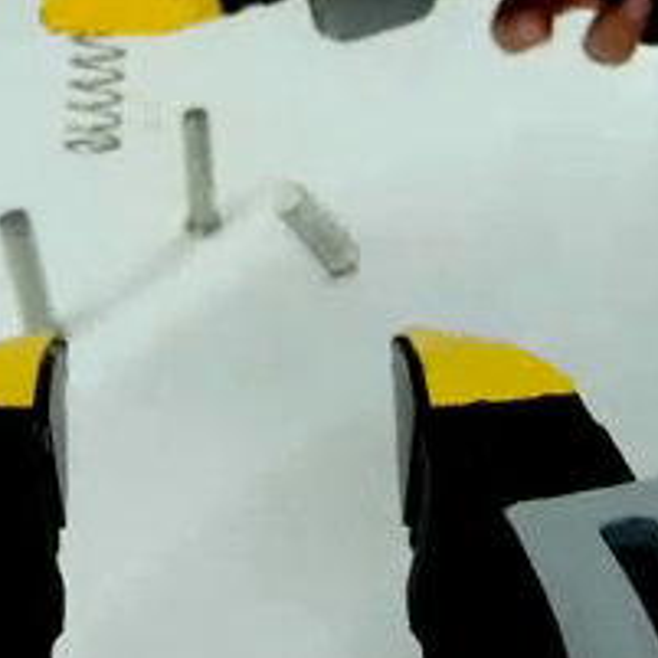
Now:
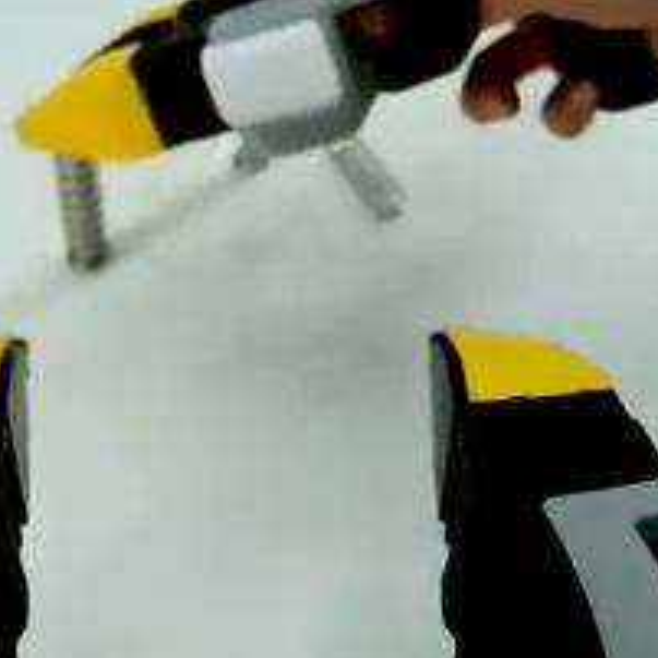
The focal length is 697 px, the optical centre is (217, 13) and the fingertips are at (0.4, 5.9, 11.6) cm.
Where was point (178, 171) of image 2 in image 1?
[131, 239]
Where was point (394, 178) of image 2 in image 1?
[347, 236]
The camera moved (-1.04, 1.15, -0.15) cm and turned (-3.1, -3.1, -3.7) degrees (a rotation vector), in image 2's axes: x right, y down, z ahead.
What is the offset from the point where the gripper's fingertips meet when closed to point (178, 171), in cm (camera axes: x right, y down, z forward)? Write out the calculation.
Match in image 1: (131, 239)
Lens distortion: too large to triangulate
Depth by eye ~ 29.9 cm
Right of the camera = (x - centre x) * depth / focal length = (178 - 217) * 29.9 / 697 = -1.7 cm
Down from the camera = (y - centre y) * depth / focal length = (171 - 13) * 29.9 / 697 = 6.8 cm
Offset = (right, down, depth) - fingertips = (-1.7, 6.8, 29.9) - (0.4, 5.9, 11.6) = (-2.1, 0.9, 18.3) cm
Would the fingertips close on that exact spot? no
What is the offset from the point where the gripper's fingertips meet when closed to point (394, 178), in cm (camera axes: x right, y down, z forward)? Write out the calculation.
Match in image 1: (347, 236)
Lens distortion: too large to triangulate
Depth by eye ~ 27.9 cm
Right of the camera ~ 7.4 cm
Down from the camera ~ 6.9 cm
Offset = (right, down, depth) - fingertips = (7.4, 6.9, 27.9) - (0.4, 5.9, 11.6) = (7.0, 1.0, 16.3) cm
Would the fingertips close on that exact spot? no
